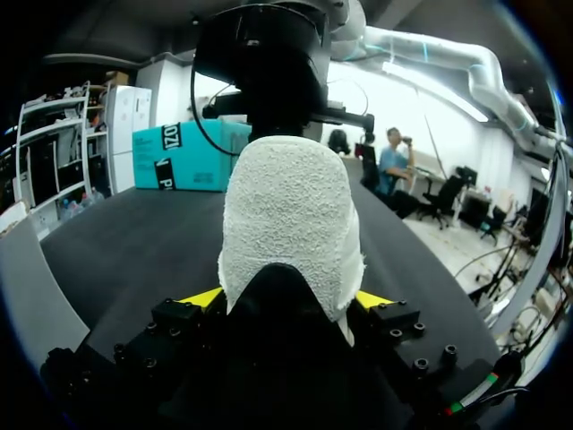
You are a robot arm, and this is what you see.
**Question:** Compare the depth of the surface at (293,128) and the surface at (188,218); which is closer to the camera?
**Answer:** The surface at (293,128).

**Question:** Compare the depth of the surface at (441,149) and the surface at (391,310); which is closer to the camera?
**Answer:** The surface at (391,310).

**Question:** Compare the depth of the surface at (434,137) and the surface at (289,205); which is closer to the camera?
**Answer:** The surface at (289,205).

